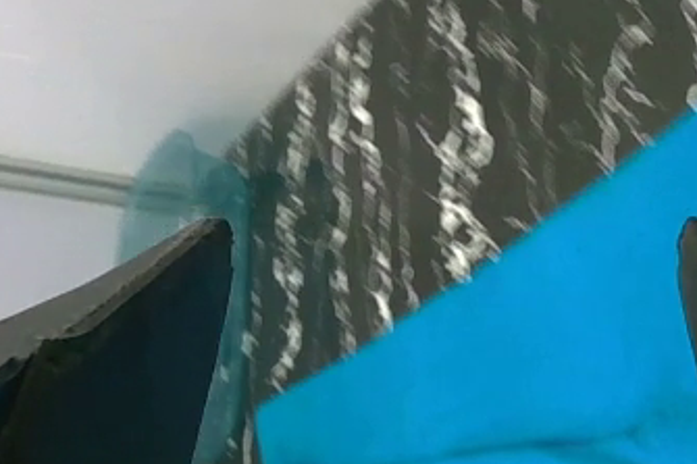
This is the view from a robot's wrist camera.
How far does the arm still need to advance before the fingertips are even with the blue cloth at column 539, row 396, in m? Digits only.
0.093
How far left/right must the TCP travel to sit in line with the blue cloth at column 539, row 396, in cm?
4.4 to the right
